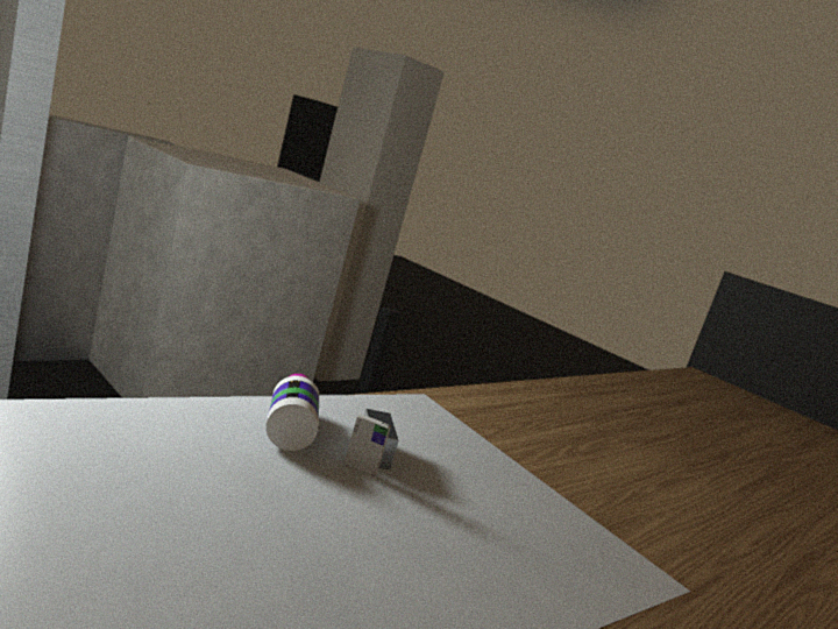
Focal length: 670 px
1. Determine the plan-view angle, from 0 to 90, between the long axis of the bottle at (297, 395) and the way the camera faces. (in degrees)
11 deg
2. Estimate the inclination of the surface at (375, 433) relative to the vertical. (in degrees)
0 deg
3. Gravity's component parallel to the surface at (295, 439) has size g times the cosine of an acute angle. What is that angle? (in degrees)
0 deg
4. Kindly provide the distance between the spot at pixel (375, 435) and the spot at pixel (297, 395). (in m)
0.085 m
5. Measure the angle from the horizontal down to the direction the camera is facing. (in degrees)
13 deg
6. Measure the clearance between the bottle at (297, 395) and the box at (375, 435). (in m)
0.032 m
